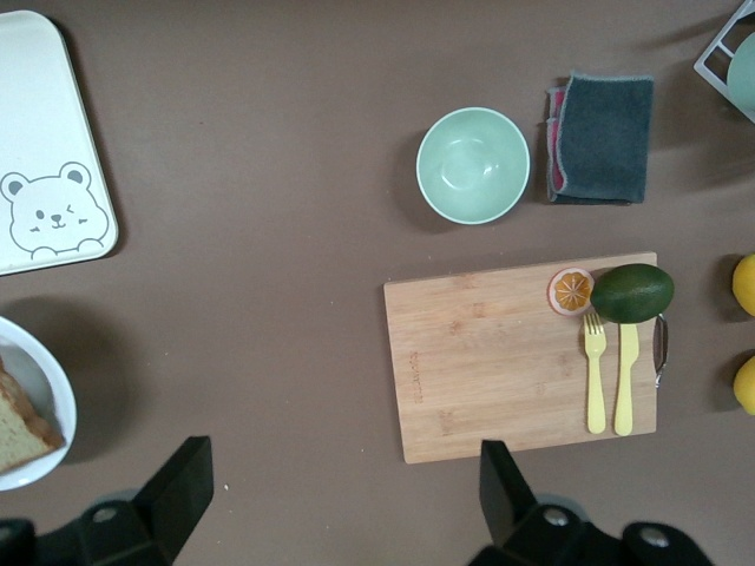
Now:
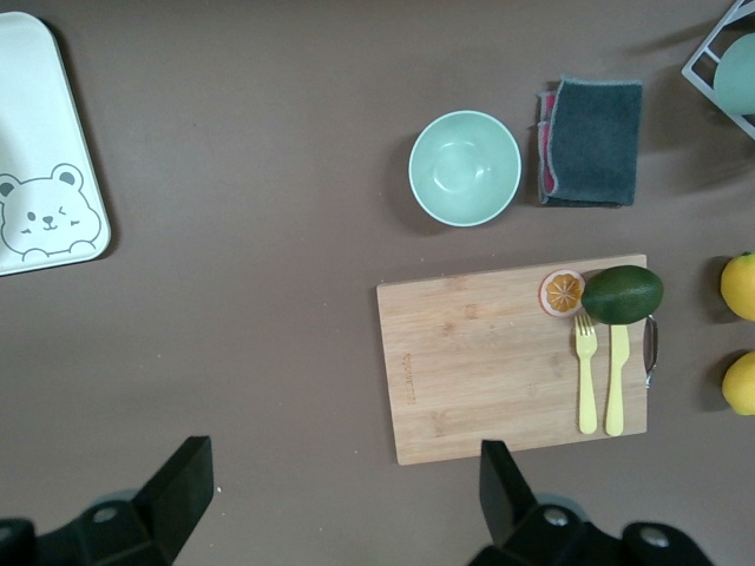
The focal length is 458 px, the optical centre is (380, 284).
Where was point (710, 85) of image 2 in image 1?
[723, 80]
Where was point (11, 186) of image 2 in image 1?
[19, 185]
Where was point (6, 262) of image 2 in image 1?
[15, 260]
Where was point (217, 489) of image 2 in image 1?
[223, 488]
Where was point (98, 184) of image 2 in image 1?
[106, 182]
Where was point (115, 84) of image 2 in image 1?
[122, 82]
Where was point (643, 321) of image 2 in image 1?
[653, 320]
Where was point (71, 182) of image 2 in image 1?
[79, 180]
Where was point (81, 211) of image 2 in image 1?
[89, 209]
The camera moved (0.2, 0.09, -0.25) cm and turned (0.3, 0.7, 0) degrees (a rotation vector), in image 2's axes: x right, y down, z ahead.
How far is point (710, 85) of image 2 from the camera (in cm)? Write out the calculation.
In image 1: (723, 80)
Lens distortion: small
Corrected for the turn = (723, 80) rotated by (-0.3, -0.7, 0) degrees = (714, 85)
Disparity in x = 714 - 710 = 4 px, too small to triangulate
Depth ≈ 51.8 cm
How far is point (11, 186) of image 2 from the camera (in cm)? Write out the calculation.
In image 1: (19, 185)
Lens distortion: small
Corrected for the turn = (19, 185) rotated by (-0.3, -0.7, 0) degrees = (10, 187)
Disparity in x = 10 - 11 = -1 px, too small to triangulate
Depth ≈ 51.9 cm
